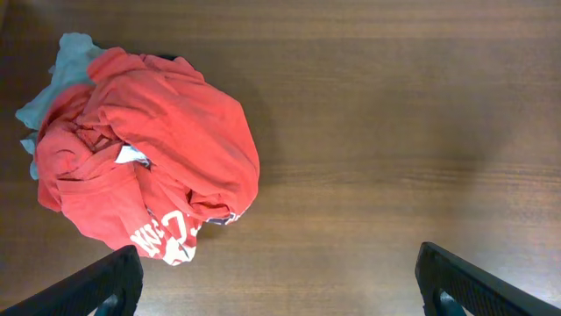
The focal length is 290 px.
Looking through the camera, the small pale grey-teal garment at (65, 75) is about 0.51 meters away.
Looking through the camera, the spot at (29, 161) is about 0.50 meters away.
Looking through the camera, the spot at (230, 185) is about 0.39 meters away.
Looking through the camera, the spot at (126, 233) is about 0.39 meters away.
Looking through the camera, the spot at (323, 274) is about 0.45 meters away.
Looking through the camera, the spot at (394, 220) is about 0.46 meters away.
